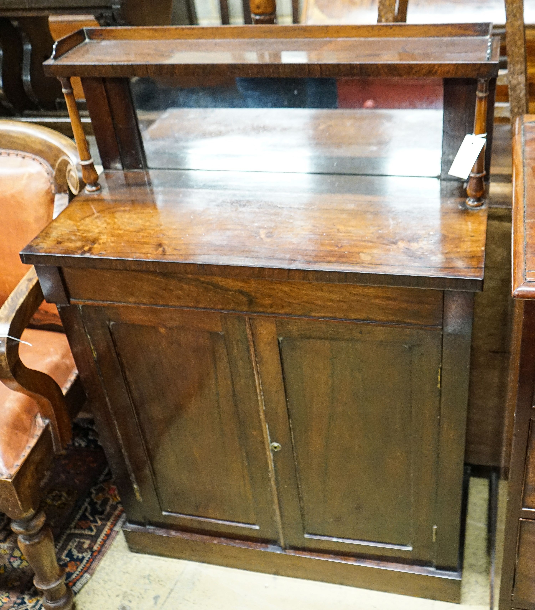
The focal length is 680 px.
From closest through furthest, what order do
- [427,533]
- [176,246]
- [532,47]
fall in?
1. [176,246]
2. [427,533]
3. [532,47]

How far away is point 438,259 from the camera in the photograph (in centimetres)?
128

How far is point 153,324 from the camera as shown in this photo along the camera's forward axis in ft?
5.05

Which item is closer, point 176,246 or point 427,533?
point 176,246

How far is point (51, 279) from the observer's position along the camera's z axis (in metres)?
1.51

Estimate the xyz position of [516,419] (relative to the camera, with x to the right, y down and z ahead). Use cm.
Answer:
(45, 21, 122)

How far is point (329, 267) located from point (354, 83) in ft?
1.66

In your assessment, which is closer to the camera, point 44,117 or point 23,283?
point 23,283

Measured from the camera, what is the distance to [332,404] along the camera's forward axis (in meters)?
1.54

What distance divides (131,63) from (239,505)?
115 centimetres

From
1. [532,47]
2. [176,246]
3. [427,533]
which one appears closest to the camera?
[176,246]

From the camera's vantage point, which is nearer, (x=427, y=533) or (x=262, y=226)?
(x=262, y=226)

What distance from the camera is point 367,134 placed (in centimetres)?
166

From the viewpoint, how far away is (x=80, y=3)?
6.23ft

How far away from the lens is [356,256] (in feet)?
4.30

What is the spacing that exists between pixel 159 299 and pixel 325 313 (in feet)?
1.19

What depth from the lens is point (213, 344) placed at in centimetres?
153

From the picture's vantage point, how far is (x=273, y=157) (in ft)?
5.47

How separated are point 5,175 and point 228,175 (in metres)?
0.60

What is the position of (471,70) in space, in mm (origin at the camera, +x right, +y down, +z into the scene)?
(387, -444, 1287)

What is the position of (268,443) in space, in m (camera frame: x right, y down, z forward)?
(0.00, 0.34, 1.67)

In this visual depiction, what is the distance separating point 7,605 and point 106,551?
30cm

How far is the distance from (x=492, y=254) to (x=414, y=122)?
0.40 meters
